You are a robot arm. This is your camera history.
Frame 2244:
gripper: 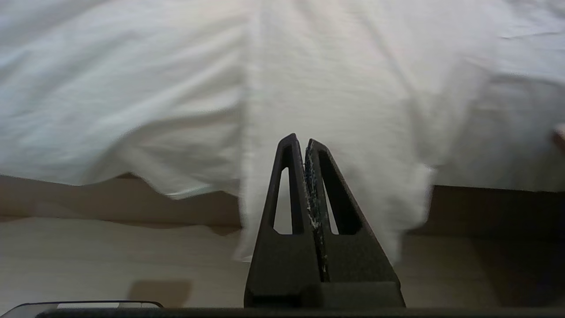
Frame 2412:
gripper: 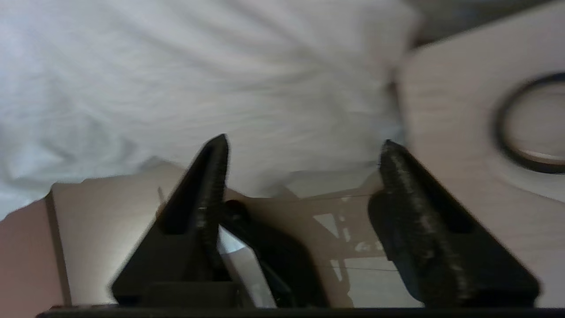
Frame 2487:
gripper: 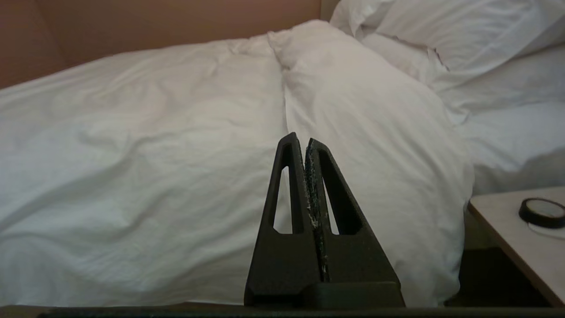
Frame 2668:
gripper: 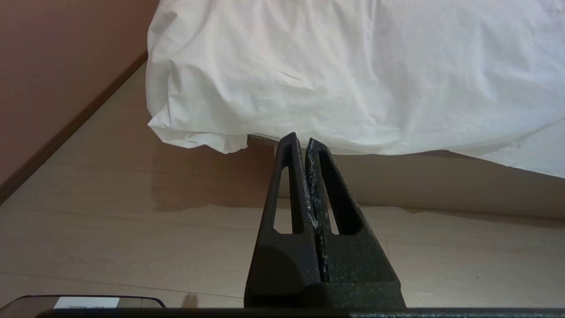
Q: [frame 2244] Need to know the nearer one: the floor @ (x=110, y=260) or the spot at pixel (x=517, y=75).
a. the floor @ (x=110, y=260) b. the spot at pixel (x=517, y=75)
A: b
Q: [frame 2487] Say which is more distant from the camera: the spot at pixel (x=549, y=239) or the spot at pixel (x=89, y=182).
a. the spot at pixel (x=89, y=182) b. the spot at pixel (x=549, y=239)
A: a
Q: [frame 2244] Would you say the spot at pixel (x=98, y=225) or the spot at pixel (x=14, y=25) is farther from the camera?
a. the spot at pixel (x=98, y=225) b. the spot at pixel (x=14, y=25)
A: a
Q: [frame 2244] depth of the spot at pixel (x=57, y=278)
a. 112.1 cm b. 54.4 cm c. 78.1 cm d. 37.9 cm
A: c
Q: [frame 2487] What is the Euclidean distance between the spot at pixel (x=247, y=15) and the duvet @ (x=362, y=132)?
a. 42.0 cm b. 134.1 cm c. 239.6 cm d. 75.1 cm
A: c
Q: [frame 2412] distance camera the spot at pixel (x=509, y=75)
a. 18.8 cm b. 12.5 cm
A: a
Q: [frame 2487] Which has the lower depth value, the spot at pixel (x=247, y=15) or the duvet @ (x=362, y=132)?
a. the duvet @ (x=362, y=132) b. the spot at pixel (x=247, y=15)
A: a
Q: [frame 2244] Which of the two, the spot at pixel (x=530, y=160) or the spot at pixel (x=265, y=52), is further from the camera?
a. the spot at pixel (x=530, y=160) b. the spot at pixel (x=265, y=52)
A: a
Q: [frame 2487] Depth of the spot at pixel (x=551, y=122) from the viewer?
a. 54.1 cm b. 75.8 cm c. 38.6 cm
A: a
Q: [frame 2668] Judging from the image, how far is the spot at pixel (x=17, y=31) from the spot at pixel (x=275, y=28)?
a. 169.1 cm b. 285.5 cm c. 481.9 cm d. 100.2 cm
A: d
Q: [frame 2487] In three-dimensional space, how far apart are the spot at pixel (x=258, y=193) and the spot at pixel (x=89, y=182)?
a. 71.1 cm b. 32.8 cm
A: b
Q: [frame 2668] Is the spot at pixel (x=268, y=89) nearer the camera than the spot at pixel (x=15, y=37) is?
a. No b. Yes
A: b
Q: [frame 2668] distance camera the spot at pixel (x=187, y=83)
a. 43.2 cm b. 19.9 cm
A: a
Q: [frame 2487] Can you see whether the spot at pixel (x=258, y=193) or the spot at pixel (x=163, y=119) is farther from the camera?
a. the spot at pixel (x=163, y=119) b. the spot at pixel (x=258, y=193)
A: a
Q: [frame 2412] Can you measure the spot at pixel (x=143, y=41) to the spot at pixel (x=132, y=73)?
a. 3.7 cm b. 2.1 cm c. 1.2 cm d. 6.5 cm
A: a
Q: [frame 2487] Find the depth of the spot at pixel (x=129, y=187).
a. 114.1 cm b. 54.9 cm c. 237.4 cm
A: b
